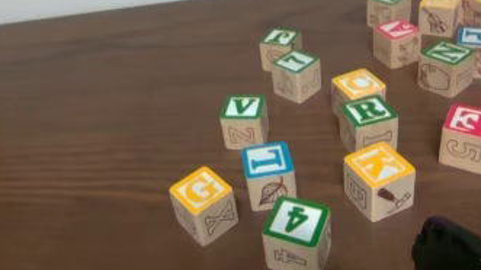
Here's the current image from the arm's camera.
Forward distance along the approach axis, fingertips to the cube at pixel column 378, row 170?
About 15.4 centimetres.
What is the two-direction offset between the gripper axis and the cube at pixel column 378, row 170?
Move the gripper 11.5 centimetres to the right and 9.9 centimetres down.
